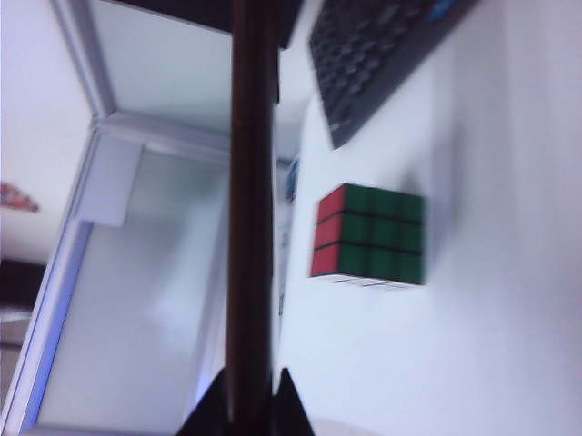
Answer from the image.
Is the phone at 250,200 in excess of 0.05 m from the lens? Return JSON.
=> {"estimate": true}
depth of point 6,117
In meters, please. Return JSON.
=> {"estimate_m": 0.822}
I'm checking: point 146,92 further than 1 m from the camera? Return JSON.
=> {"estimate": false}
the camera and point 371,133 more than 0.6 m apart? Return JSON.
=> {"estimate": false}
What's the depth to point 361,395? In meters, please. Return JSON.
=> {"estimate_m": 0.321}
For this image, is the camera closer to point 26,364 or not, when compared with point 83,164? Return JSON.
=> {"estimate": true}
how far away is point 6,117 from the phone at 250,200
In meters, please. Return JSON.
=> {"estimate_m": 0.950}
